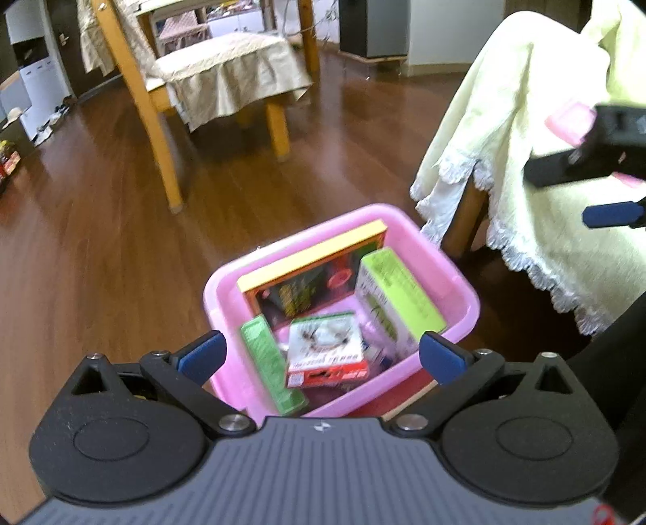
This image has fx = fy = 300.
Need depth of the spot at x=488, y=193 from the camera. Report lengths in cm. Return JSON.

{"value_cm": 47.4}

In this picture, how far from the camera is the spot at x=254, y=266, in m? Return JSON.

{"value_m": 0.301}

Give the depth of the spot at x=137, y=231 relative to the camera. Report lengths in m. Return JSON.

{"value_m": 0.813}

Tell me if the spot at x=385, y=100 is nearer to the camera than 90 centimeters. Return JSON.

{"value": false}

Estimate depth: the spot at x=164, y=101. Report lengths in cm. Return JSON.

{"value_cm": 59.5}

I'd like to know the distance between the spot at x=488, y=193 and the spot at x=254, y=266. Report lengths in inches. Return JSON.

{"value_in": 16.6}

